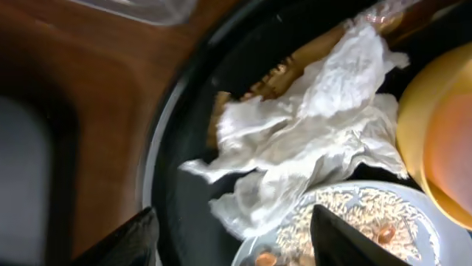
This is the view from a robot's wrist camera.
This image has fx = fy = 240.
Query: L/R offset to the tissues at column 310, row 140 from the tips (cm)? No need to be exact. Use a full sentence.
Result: Measured sideways from the fingers, the position of the tissues at column 310, row 140 is 4 centimeters to the right.
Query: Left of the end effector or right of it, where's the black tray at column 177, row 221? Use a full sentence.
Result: Relative to the gripper, the black tray at column 177, row 221 is on the left.
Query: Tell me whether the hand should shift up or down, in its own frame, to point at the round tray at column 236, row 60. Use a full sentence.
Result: For pointing at the round tray at column 236, row 60, the required vertical shift in gripper coordinates is up.
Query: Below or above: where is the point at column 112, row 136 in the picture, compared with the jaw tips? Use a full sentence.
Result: The point at column 112, row 136 appears above the jaw tips in the picture.
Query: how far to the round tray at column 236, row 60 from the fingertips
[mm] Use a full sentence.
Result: Measured at the fingertips, my distance to the round tray at column 236, row 60 is 106 millimeters.
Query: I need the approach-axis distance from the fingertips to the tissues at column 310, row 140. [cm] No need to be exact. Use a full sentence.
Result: The forward distance from the fingertips along the gripper's axis to the tissues at column 310, row 140 is 5 centimeters.
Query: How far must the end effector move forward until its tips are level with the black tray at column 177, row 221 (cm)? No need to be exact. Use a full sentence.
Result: Looking down the gripper's axis, the fingertips are behind the black tray at column 177, row 221 by 7 centimeters.
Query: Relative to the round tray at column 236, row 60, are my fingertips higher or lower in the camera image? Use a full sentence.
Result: The fingertips are lower in the camera image.
